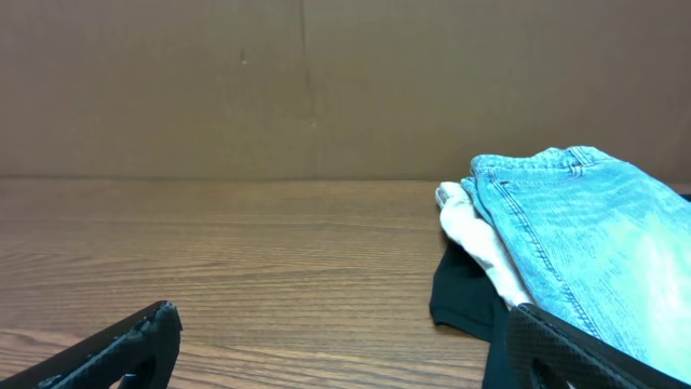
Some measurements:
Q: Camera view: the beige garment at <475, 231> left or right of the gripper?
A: Should be right.
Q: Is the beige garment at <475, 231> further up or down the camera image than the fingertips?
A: The beige garment at <475, 231> is further up in the camera image.
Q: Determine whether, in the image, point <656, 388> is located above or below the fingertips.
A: Point <656, 388> appears below the fingertips in the image.
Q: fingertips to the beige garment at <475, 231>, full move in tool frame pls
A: Go 0.146 m right, 0.130 m down and 0.266 m forward.
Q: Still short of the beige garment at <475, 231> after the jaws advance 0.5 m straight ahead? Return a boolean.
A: False
